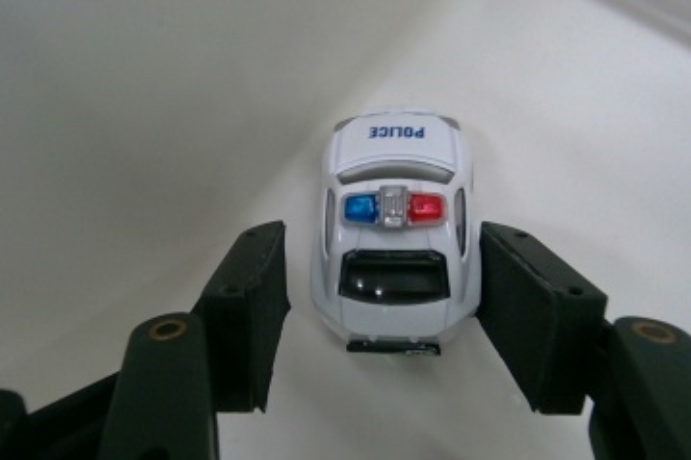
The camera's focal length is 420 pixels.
The estimated length of the car is 2 in.
The camera sees the car at a depth of 4 in.
